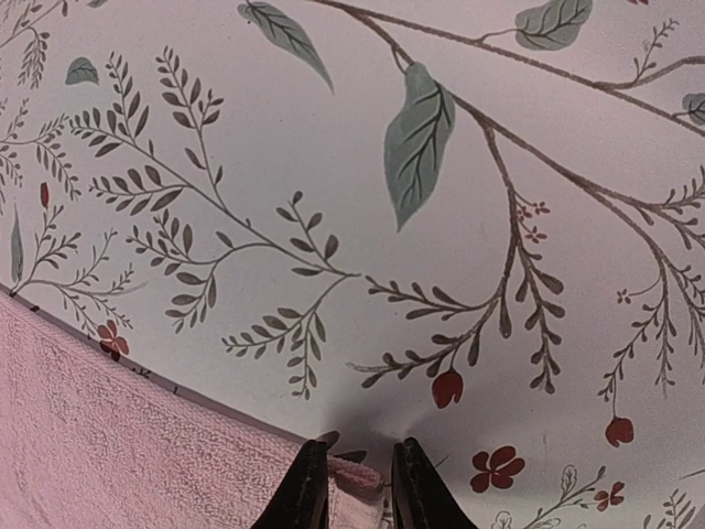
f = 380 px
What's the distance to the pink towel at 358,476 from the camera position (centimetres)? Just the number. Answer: 9.6
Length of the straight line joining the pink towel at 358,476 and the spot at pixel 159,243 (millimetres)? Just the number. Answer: 89
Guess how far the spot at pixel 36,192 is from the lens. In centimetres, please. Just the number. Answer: 10.9
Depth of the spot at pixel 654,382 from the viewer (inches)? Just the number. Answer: 3.1
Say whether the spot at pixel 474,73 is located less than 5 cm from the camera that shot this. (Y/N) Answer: N
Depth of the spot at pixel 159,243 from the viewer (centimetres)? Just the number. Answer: 10.0
